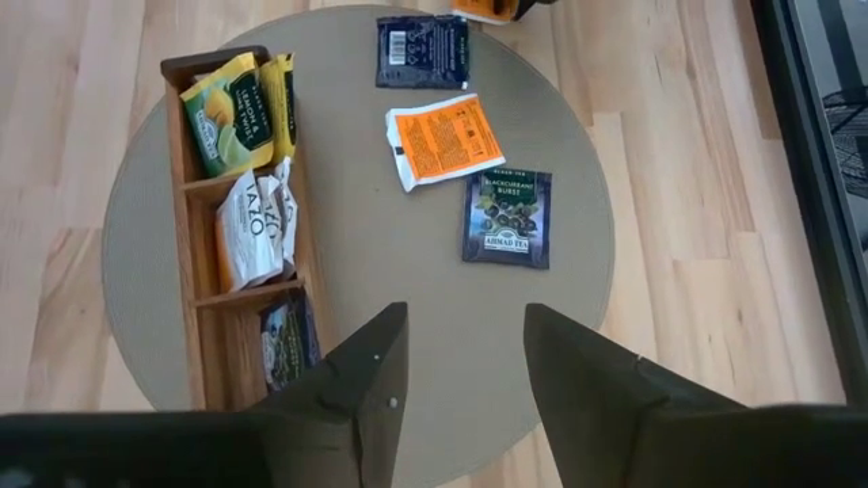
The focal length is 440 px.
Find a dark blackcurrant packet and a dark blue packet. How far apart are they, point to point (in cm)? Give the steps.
Dark blackcurrant packet: at (509, 216), depth ≈ 32.6 cm
Dark blue packet: at (422, 50), depth ≈ 35.8 cm
Difference across the image ≈ 15.2 cm
Depth difference = 35.8 − 32.6 = 3.2 cm
Straight-line distance = √(difference across the image² + depth difference²) = √(15.2² + 3.2²) = 15.5 cm
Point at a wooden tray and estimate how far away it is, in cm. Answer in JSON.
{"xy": [205, 247], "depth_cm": 29.0}
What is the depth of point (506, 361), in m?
0.307
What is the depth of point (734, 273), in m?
0.327
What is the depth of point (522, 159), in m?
0.342
